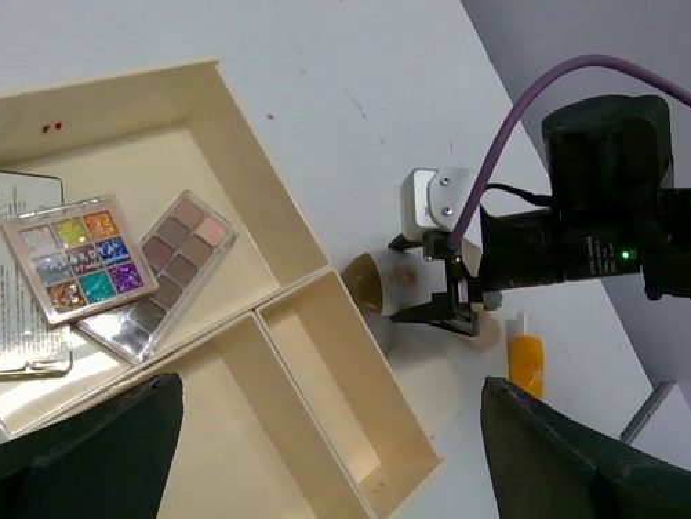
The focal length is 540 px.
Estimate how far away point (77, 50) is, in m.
0.395
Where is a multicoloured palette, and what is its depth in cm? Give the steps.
Pixel: (84, 268)
Edge pixels: (58, 207), (103, 309)
Size in pixels = √((103 − 58)² + (309 − 207)²) = 111 px
Physical size ≈ 7.1 cm
Depth = focal length × physical size ÷ size in pixels = 540 × 7.1 ÷ 111 = 34.5 cm
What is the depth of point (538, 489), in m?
0.101
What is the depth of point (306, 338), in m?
0.440
